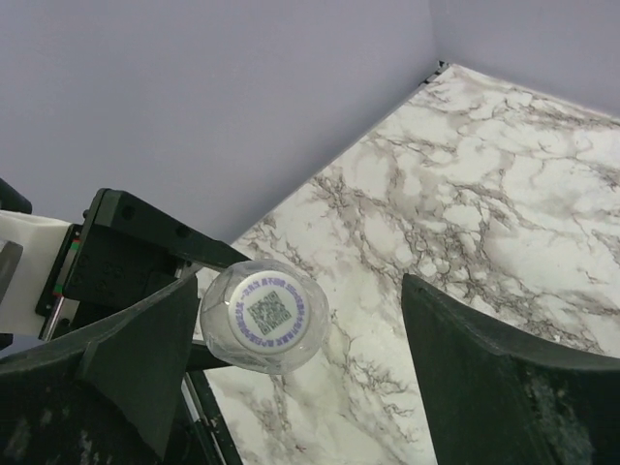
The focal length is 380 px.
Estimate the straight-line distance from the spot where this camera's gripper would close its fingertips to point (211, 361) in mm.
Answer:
108

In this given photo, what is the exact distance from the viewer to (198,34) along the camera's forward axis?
516 millimetres

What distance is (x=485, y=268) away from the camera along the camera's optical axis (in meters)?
0.507

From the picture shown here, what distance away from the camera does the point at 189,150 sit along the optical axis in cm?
60.4

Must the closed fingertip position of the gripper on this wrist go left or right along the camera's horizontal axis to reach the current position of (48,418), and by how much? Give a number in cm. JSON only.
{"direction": "left", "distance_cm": 4.1}

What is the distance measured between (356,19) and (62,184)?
20.74 inches

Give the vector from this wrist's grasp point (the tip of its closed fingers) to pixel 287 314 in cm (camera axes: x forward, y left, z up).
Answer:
(1.6, 0.5, -1.5)

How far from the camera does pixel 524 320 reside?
1.494ft

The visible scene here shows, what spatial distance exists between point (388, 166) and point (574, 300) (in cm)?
34.7

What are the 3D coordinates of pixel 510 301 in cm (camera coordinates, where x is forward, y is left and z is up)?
(47.2, -24.7, -8.3)

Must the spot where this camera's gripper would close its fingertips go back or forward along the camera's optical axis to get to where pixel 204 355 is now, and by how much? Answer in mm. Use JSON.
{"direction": "forward", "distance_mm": 72}

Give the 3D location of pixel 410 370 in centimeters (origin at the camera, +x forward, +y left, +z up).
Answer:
(47.5, -12.2, -17.0)

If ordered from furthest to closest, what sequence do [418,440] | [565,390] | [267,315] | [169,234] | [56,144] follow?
[56,144] → [418,440] → [169,234] → [267,315] → [565,390]

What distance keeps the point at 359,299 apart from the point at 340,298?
0.030 metres

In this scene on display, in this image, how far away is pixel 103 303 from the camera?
0.200 m

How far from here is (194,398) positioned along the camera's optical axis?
57.1 centimetres

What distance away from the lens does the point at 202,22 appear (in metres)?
0.511

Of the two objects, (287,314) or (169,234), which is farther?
(169,234)

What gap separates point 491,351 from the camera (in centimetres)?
7.4

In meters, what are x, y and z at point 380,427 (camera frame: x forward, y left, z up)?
(0.454, -0.081, -0.232)

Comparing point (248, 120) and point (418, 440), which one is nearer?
point (418, 440)

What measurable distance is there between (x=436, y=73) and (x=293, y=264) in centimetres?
49.0

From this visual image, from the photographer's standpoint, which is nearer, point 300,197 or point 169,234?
point 169,234

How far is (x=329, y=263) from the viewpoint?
1.994ft

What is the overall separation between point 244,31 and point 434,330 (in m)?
0.563

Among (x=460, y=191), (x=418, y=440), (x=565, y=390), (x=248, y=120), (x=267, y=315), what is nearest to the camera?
(x=565, y=390)

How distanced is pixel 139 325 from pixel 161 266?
0.417 feet
